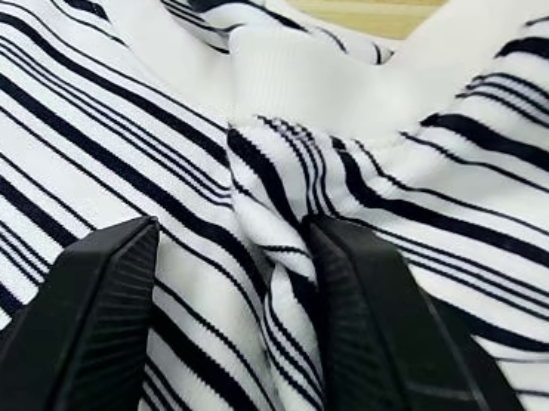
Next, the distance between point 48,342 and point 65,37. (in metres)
About 0.105 m apart.

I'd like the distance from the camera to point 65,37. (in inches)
It's 5.2 in away.

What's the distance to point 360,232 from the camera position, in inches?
Depth: 3.1 in.

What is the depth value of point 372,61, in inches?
Roughly 5.0 in from the viewpoint.

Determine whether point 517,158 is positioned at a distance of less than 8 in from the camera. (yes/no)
yes

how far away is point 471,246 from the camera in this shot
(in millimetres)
It's roughly 93 mm from the lens.

